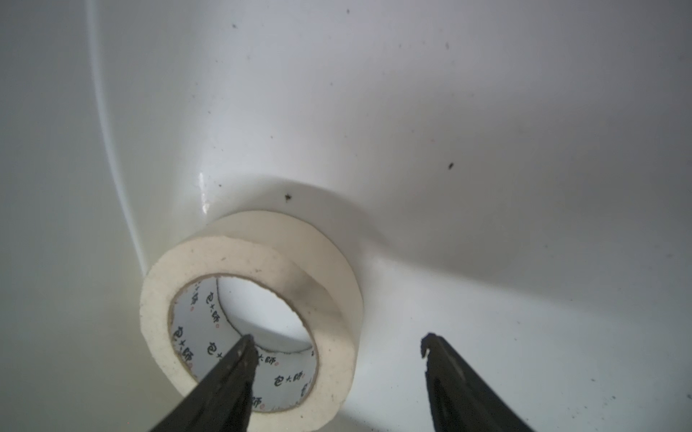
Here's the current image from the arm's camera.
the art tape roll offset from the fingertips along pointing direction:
1.0 inches
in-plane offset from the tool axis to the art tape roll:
1.3 inches to the left / 1.1 inches up
